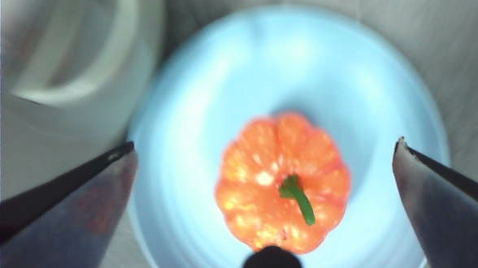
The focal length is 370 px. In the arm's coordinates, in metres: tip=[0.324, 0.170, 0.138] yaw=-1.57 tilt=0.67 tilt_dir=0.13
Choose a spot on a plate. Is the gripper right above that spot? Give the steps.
Plate: pixel (284, 66)
Spot straight below the gripper: (278, 164)
Error right in the picture ≈ 0.001 m
Error up in the picture ≈ 0.073 m
Picture right, in the arm's axes = (cos(yaw), sin(yaw)) = (cos(-1.57), sin(-1.57)) = (0.001, -1.000)
Picture up, in the arm's axes = (-sin(yaw), cos(yaw)) = (1.000, 0.001)
Move = error right × picture right + error up × picture up = 0.001 × (0.001, -1.000) + 0.073 × (1.000, 0.001) = (0.073, -0.001) m
Target = tip + move = (0.324, 0.170) + (0.073, -0.001) = (0.397, 0.169) m
Length of the move = √(0.073² + (-0.001)²) = 0.073 m
Lined up (within 0.02 m)? 0.073 ≥ 0.02, so no
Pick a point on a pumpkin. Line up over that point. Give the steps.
Pumpkin: pixel (281, 184)
Spot straight below the gripper: (278, 164)
Error right in the picture ≈ 0.002 m
Error up in the picture ≈ -0.010 m
Picture right, in the arm's axes = (cos(yaw), sin(yaw)) = (cos(-1.57), sin(-1.57)) = (0.001, -1.000)
Picture up, in the arm's axes = (-sin(yaw), cos(yaw)) = (1.000, 0.001)
Move = error right × picture right + error up × picture up = 0.002 × (0.001, -1.000) + (-0.010) × (1.000, 0.001) = (-0.010, -0.002) m
Target = tip + move = (0.324, 0.170) + (-0.010, -0.002) = (0.314, 0.168) m
Length of the move = √((-0.010)² + (-0.002)²) = 0.010 m
Lined up to begin with (within 0.02 m)? 0.010 < 0.02, so yes
